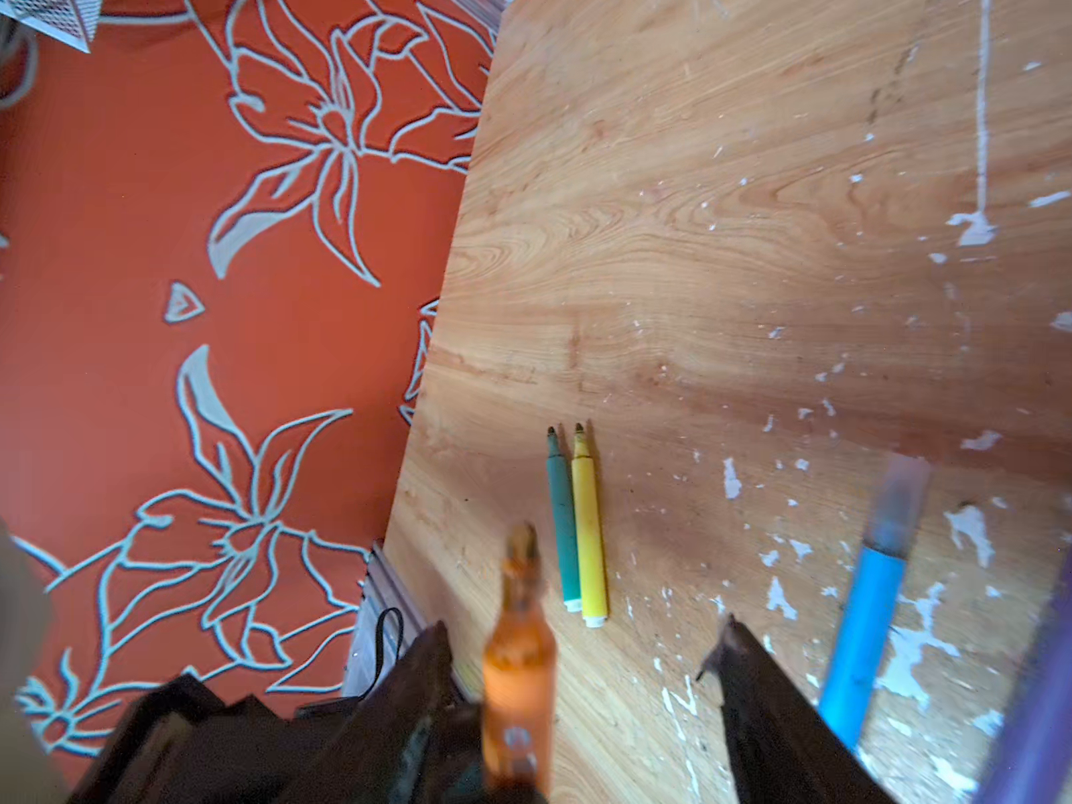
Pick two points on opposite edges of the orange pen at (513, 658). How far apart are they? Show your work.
Physical span ≈ 1.4 cm
Edge pixels: (483, 658), (557, 660)
Span in pixels = √((557 - 483)² + (660 - 658)²) = 74 px
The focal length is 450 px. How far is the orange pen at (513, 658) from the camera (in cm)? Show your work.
Distance from the camera = focal length × physical span / span in pixels = 450 × 1.4 / 74 = 8.5 cm
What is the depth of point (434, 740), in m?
0.09
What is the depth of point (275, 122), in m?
0.52
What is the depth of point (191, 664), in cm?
52.5
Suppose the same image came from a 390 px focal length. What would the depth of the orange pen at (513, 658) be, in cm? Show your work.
Distance from the camera = focal length × physical span / span in pixels = 390 × 1.4 / 74 = 7.4 cm
